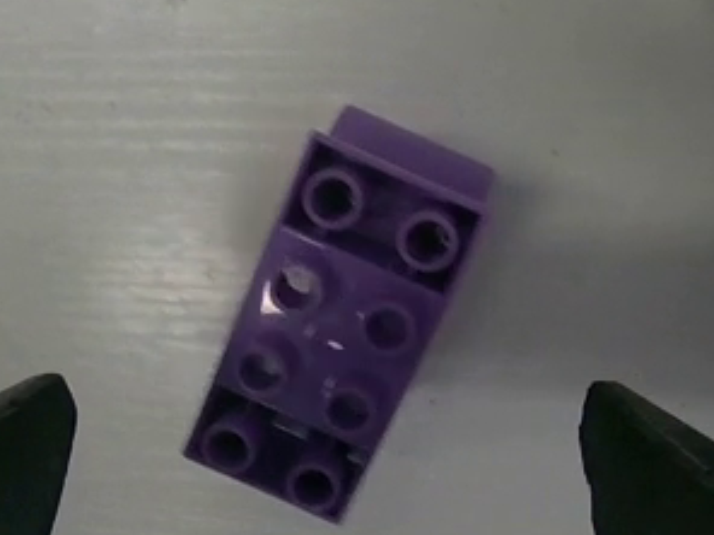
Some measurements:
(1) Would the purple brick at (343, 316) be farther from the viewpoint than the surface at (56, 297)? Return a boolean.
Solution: false
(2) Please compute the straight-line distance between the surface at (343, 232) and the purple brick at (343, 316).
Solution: A string stretched from the surface at (343, 232) to the purple brick at (343, 316) would measure 1.4 cm.
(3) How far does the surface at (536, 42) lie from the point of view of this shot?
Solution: Relative to the camera, the surface at (536, 42) sits at a depth of 17.3 cm.
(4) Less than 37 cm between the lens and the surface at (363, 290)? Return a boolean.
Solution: true
